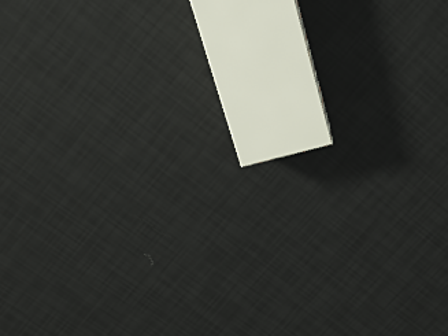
What depth does the camera see the point at (28, 185) at in centimetres? Use a full sentence. Along the camera's viewing axis, the point at (28, 185) is 30.3 cm out.
For this image, determine the depth of the block located at (246, 7). [centimetres] Use a full sentence. The z-distance from the camera to the block located at (246, 7) is 23.7 cm.
How far does the camera sit from the point at (376, 14) in centimetres? Use a full sentence. Measured from the camera, the point at (376, 14) is 25.6 cm away.
Determine the distance from the block located at (246, 7) to the point at (376, 14). [centimetres] Use a full sentence. A string stretched from the block located at (246, 7) to the point at (376, 14) would measure 6.0 cm.
Say the depth of the point at (433, 231). [centimetres] Use a full sentence. The picture puts the point at (433, 231) at a depth of 28.9 cm.
Estimate how far from the lens the point at (348, 176) is. [centimetres] Use a full sentence. The point at (348, 176) has a depth from the camera of 28.4 cm.
